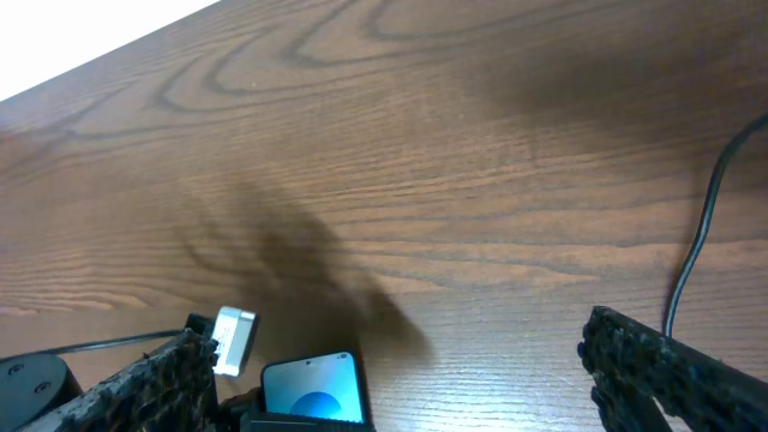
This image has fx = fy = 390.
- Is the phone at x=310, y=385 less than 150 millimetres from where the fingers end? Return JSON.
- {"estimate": false}
